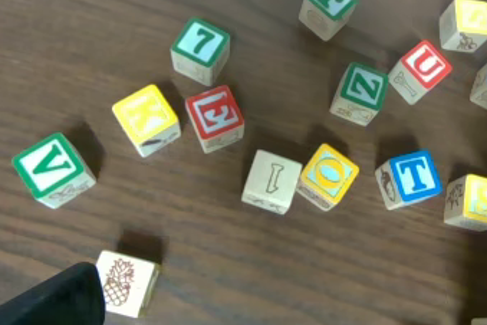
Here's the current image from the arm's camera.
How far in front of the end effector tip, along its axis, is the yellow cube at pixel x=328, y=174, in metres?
0.182 m
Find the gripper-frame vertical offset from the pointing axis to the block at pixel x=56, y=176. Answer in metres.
0.070 m down
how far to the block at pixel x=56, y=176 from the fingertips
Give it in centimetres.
22.3 cm
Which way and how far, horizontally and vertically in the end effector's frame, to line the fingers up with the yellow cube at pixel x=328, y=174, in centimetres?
1.1 cm to the right, 8.6 cm down
